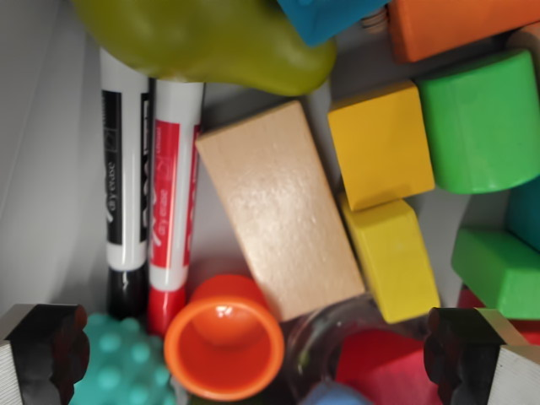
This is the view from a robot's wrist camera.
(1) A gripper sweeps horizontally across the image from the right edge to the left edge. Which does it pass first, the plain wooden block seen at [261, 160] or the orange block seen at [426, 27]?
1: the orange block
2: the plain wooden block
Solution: 1: the orange block
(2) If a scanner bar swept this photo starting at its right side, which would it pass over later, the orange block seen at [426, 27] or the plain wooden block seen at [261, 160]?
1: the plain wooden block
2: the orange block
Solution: 1: the plain wooden block
